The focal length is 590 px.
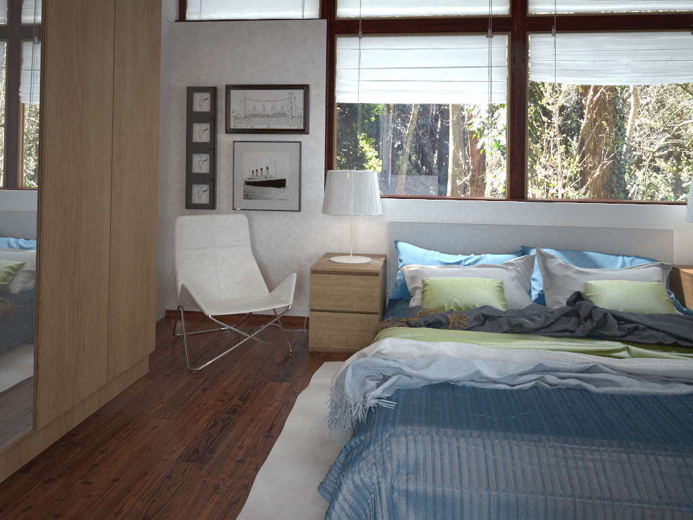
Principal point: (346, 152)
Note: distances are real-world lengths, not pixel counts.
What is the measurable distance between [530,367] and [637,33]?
9.07ft

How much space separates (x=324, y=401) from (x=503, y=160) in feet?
7.13

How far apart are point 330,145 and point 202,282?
4.43 ft

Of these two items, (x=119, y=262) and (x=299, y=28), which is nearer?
(x=119, y=262)

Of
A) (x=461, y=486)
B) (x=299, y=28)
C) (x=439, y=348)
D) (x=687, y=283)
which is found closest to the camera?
(x=461, y=486)

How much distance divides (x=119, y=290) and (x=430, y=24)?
2812 mm

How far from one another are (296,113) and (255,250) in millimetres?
1040

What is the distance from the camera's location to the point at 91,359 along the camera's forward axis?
7.66 feet

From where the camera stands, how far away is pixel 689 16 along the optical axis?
160 inches

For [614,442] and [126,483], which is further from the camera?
[126,483]

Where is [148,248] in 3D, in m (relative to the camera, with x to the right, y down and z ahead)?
(-0.94, 0.45, 2.81)

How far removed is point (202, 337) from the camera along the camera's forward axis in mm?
3863

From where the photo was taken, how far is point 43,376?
80.5 inches

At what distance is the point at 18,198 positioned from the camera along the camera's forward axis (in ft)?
6.33

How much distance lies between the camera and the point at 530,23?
4197mm

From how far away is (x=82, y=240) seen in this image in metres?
2.27

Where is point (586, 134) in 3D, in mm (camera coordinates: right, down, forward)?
(1681, -129, 4139)

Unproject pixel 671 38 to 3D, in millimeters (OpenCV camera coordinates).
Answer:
(2229, -785, 4049)

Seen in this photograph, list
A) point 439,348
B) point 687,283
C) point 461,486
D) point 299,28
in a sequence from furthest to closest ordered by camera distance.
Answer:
point 299,28 > point 687,283 > point 439,348 > point 461,486

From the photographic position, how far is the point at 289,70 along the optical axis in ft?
14.1

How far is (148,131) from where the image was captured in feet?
9.17

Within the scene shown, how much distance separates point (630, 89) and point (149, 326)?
11.3ft

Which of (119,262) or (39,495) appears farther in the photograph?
(119,262)
